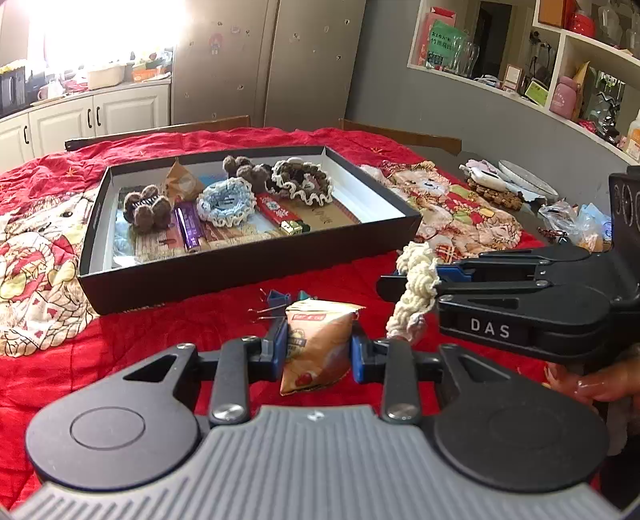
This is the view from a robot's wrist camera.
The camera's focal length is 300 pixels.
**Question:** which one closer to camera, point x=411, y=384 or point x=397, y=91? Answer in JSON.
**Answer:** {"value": "point x=411, y=384"}

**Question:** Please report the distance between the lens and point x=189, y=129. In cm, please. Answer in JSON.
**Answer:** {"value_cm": 60}

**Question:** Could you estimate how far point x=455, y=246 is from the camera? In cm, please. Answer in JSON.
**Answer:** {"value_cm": 34}

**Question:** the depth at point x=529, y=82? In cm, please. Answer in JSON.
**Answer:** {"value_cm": 75}

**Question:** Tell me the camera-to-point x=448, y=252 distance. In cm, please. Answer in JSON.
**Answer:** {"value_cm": 32}

